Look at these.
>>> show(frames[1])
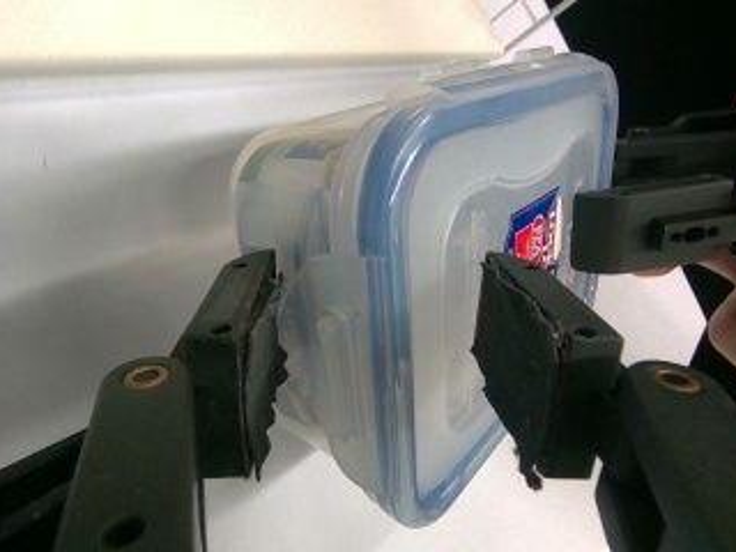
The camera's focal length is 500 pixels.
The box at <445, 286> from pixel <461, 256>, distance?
~10 millimeters
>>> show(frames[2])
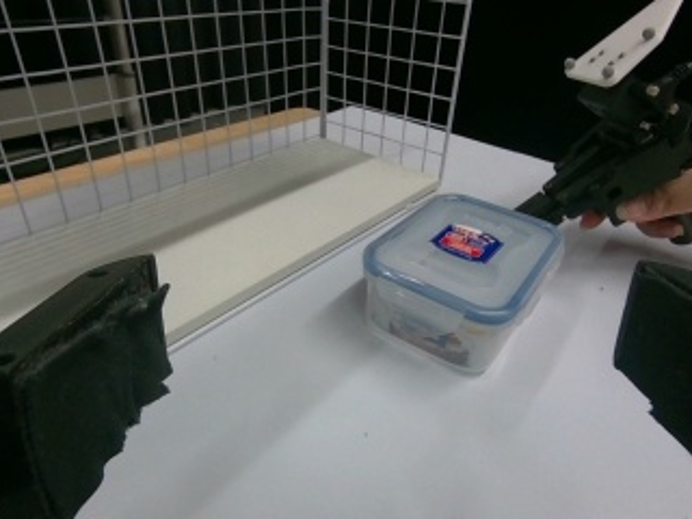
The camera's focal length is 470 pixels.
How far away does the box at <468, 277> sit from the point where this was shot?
~258 millimeters
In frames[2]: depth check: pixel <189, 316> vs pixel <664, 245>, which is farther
Pixel <664, 245>
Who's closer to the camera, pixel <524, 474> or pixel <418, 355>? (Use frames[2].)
Pixel <524, 474>
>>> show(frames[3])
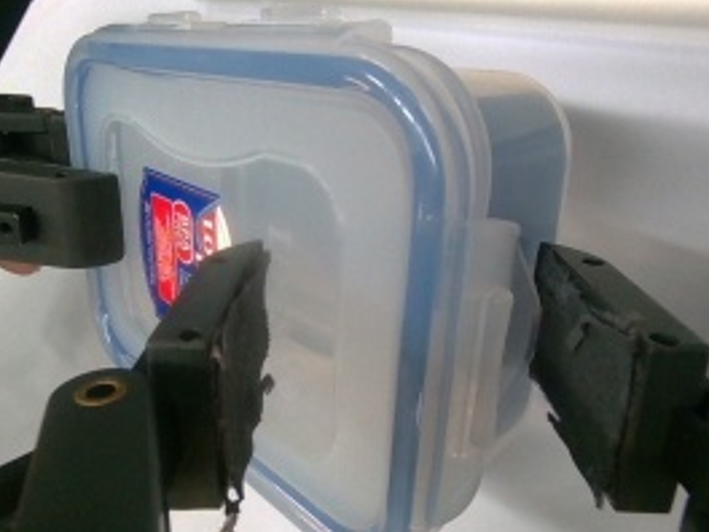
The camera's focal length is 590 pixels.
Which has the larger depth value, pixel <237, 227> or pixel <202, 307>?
Pixel <237, 227>
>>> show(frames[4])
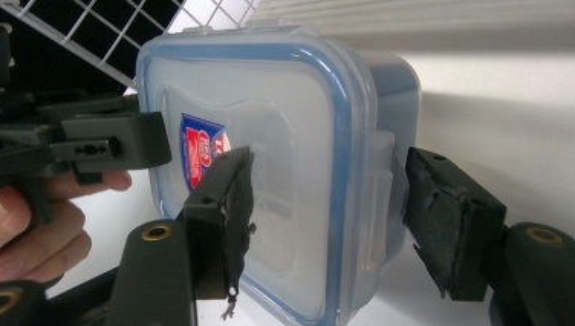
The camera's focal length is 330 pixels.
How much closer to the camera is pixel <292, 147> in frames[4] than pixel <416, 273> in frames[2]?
170 millimeters
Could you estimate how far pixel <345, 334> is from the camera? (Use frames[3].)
~89 millimeters
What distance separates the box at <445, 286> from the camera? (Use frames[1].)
~106 millimeters
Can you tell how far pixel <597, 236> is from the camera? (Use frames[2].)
~405 millimeters
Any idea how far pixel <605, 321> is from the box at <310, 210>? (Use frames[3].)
~45 millimeters
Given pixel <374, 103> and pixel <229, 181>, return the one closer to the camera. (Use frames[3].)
Pixel <374, 103>
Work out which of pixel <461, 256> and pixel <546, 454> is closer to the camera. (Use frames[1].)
Pixel <546, 454>
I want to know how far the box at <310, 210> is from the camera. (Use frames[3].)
~91 millimeters
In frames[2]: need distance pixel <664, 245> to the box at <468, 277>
~249 millimeters
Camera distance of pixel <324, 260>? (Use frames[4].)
~86 millimeters
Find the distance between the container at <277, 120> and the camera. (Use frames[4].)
~90 millimeters
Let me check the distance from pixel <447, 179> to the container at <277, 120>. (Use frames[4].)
~45 millimeters
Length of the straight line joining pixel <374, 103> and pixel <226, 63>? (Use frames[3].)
~36 millimeters
